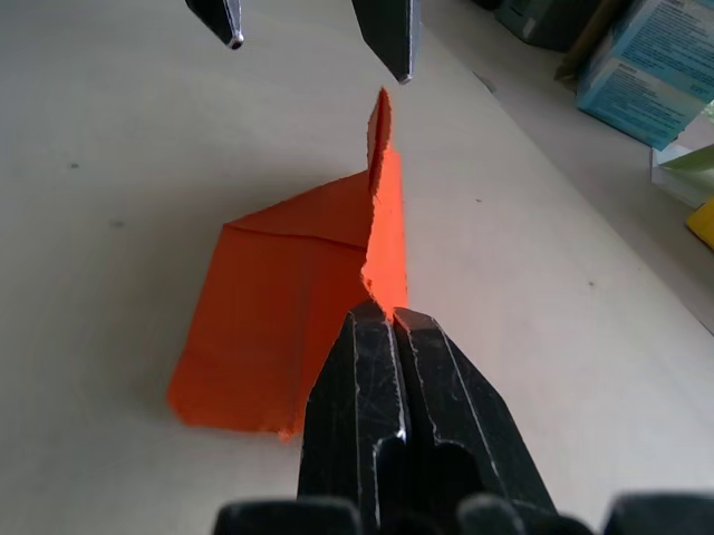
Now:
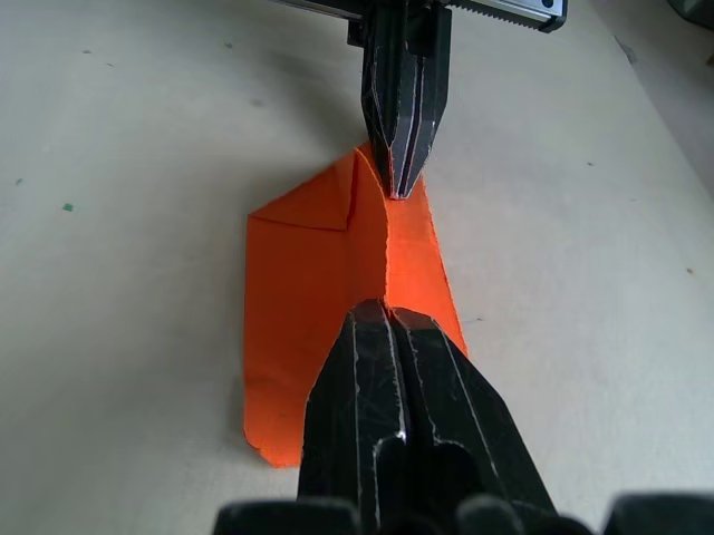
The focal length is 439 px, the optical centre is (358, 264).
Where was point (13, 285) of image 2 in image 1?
out of view
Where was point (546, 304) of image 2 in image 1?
hidden
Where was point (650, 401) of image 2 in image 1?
[590, 438]
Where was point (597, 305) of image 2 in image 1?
[516, 350]
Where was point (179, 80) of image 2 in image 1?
[9, 225]
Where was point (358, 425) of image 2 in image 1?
on the gripper
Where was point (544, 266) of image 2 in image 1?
[456, 324]
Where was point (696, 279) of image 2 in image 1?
[598, 290]
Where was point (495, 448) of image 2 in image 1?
on the gripper
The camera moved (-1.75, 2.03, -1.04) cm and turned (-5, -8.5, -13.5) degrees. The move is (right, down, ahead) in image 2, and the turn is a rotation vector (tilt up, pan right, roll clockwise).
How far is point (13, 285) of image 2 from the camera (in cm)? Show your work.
Match in image 1: out of view, so can't triangulate
Estimated depth: about 10.9 cm
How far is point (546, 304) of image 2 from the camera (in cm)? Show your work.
Match in image 1: hidden, so can't triangulate
Estimated depth: about 17.3 cm
